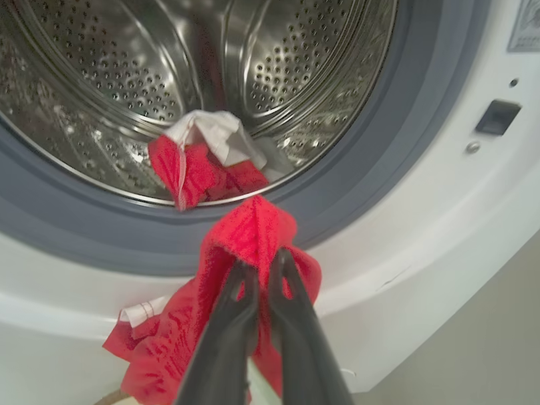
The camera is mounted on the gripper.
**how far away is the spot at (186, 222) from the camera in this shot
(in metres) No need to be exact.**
about 0.30 metres

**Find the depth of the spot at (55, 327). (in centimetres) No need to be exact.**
about 27 centimetres

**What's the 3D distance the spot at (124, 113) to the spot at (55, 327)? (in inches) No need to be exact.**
about 15 inches

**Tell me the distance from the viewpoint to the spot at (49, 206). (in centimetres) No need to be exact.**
about 24 centimetres

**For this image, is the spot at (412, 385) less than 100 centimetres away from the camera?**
yes

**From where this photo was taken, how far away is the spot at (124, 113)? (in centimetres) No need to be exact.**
about 54 centimetres

